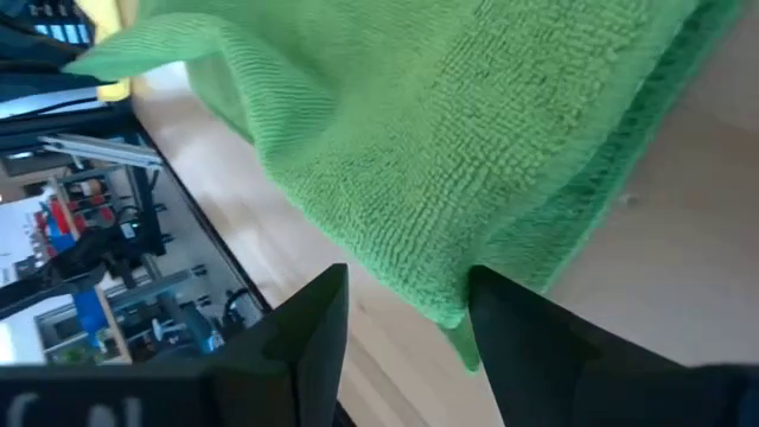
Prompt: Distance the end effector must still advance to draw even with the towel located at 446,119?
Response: Approx. 1.8 cm.

